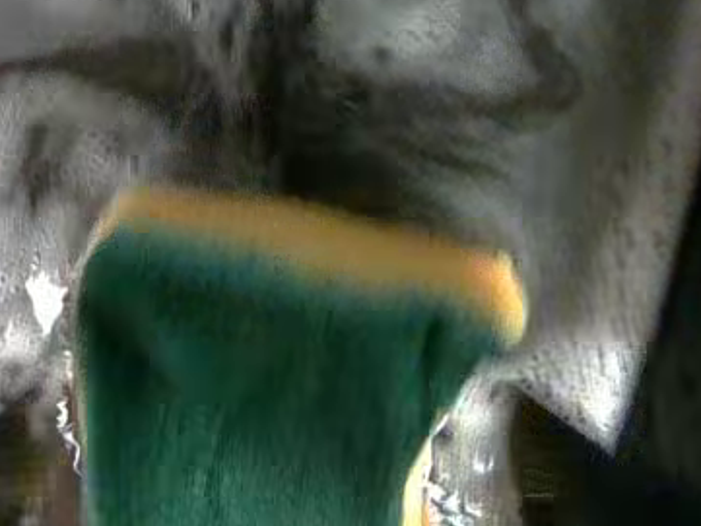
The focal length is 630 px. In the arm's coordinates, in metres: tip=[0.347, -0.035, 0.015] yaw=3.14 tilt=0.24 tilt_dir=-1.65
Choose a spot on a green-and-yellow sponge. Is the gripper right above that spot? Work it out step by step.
Green-and-yellow sponge: at (274, 369)
Going straight down, the gripper lands at: (269, 418)
Gap right in the image ≈ 0.000 m
Gap up in the image ≈ 0.015 m
Image right, in the arm's axes = (cos(yaw), sin(yaw)) = (cos(3.14), sin(3.14)) = (-1.000, 0.002)
Image up, in the arm's axes = (-sin(yaw), cos(yaw)) = (-0.002, -1.000)
Move = gap right * image right + gap up * image up = 0.000 * (-1.000, 0.002) + 0.015 * (-0.002, -1.000) = (0.000, -0.015) m
Target = tip + move = (0.347, -0.035) + (0.000, -0.015) = (0.347, -0.050) m
Distance to move = sqrt(0.000^2 + (-0.015)^2) = 0.015 m
Lined up (within 0.02 m)? 0.015 < 0.02, so yes
